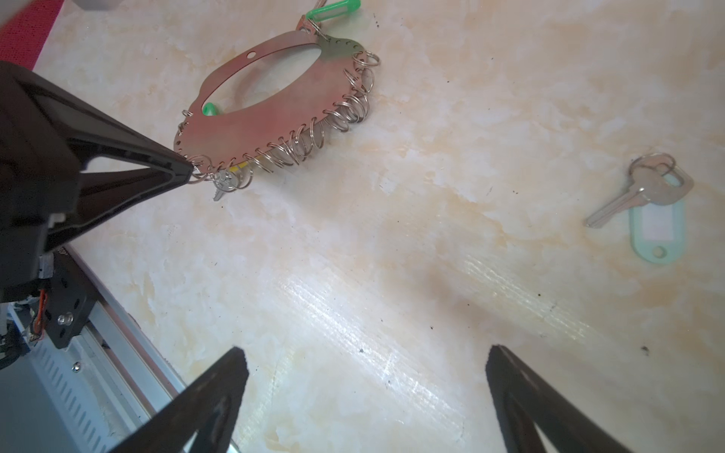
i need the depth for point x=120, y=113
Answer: Roughly 31.1 centimetres
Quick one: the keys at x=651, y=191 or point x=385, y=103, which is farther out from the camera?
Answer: Point x=385, y=103
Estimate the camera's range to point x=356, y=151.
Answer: Roughly 20.8 centimetres
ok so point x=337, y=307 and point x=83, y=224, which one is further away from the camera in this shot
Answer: Point x=337, y=307
